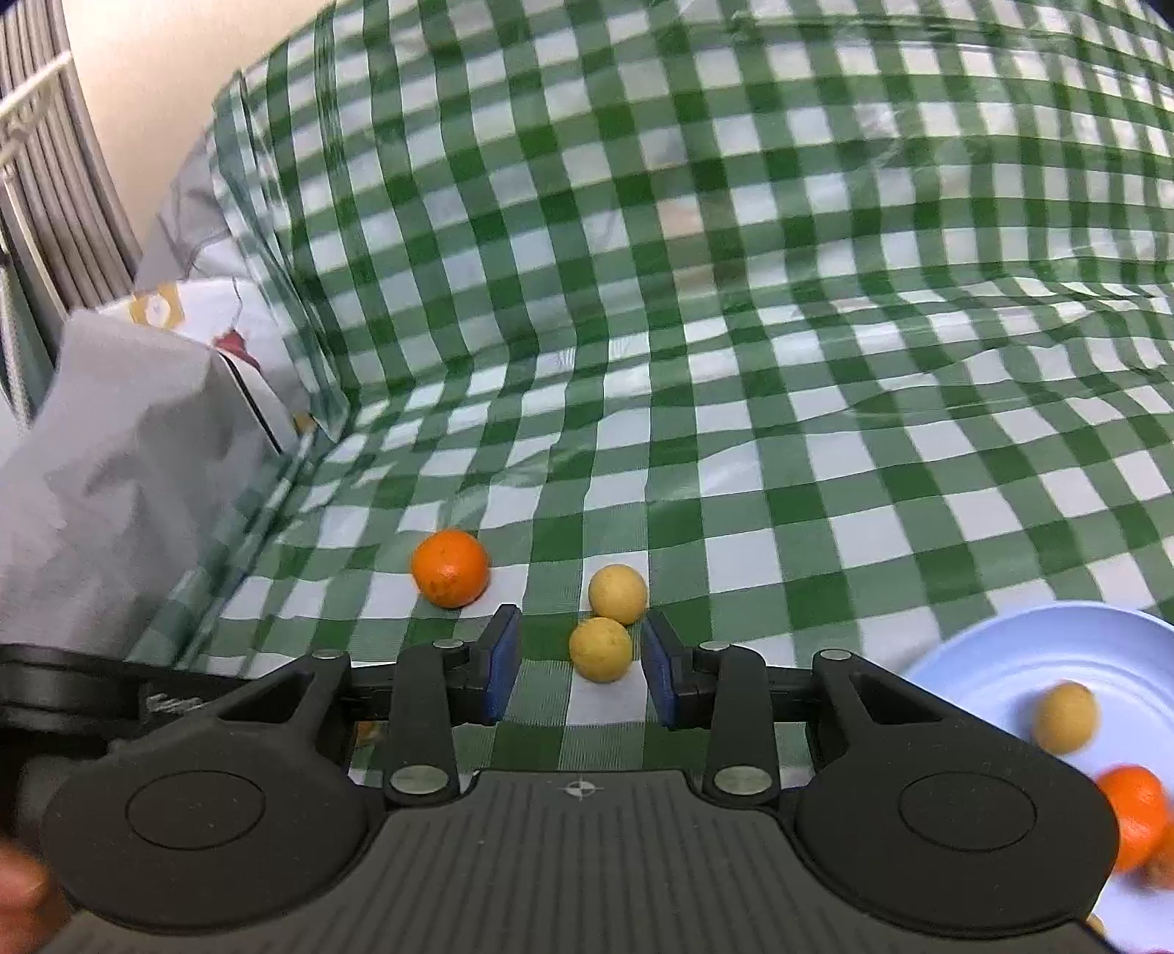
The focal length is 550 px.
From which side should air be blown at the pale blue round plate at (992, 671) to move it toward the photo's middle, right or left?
right
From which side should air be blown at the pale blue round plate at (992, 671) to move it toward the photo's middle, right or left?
right
